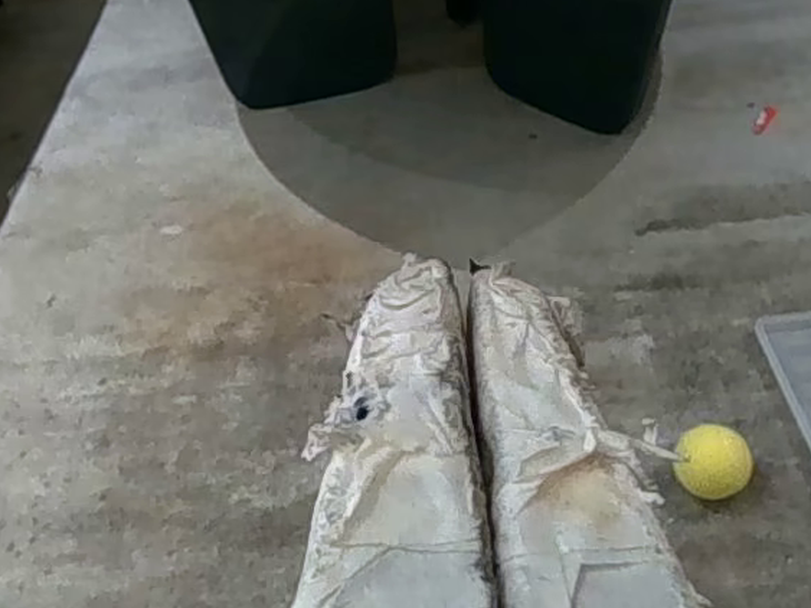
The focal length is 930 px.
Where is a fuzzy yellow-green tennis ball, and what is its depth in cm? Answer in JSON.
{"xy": [713, 467], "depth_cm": 79.5}
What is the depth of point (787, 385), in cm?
88.6
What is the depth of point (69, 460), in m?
0.948
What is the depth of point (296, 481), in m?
0.889
